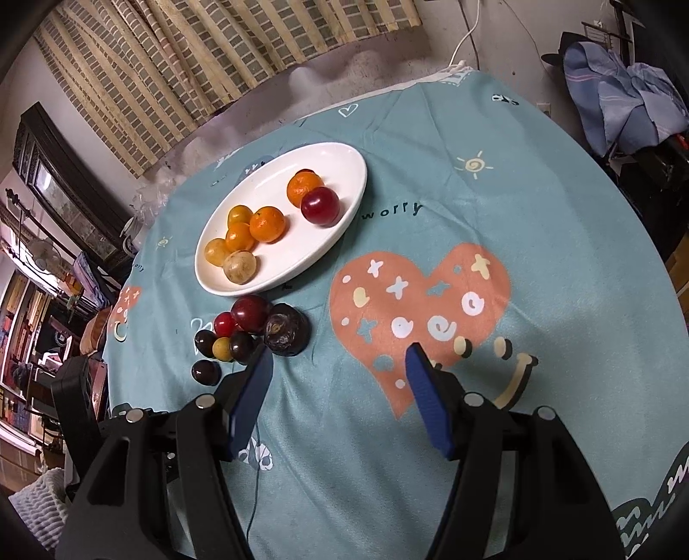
> Pixel <529, 255> or pixel <181, 81>: which one is farther away from the camera? Return JSON.
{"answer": "pixel <181, 81>"}
> What's the camera depth reading for pixel <138, 359> (cm)? Return JSON.
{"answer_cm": 32.9}
> what is distance of pixel <338, 278> to the camera
Use cm. Return JSON.
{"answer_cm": 24.4}
> whats closer to the camera pixel <259, 300> or pixel <191, 302>
Return JSON.
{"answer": "pixel <259, 300>"}
> Estimate the true distance between pixel <181, 81> and pixel <138, 359>. Use cm. Return JSON.
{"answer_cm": 89.0}
> Would you say pixel <270, 488> lies more than 30 cm from where the camera is? Return JSON.
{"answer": false}
